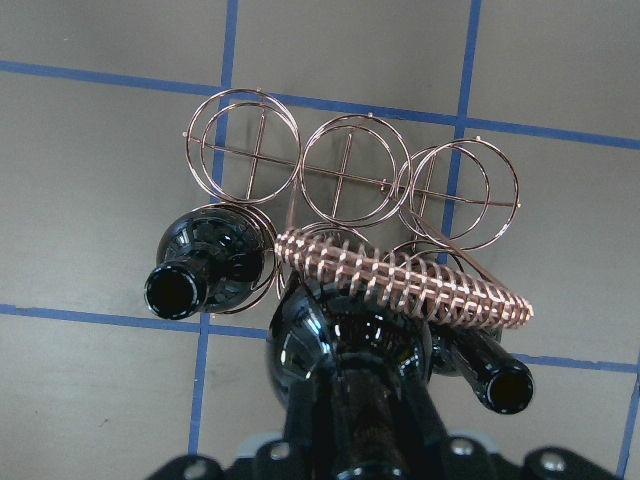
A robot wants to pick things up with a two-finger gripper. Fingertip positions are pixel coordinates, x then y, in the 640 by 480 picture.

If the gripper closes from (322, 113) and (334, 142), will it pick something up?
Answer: Yes

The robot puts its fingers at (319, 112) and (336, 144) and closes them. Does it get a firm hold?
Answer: Yes

